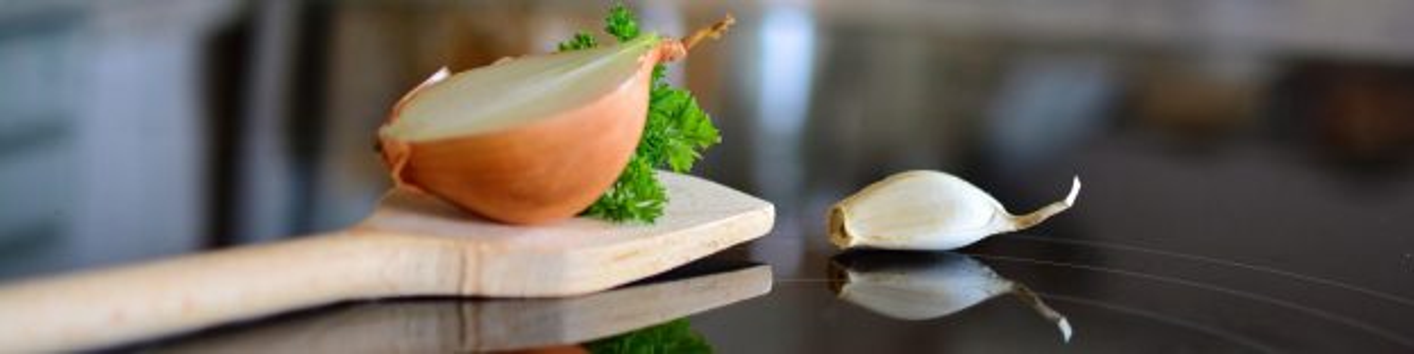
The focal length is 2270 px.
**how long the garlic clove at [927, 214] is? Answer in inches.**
2 inches

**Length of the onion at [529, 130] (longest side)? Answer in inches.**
3 inches

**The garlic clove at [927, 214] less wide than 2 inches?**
yes

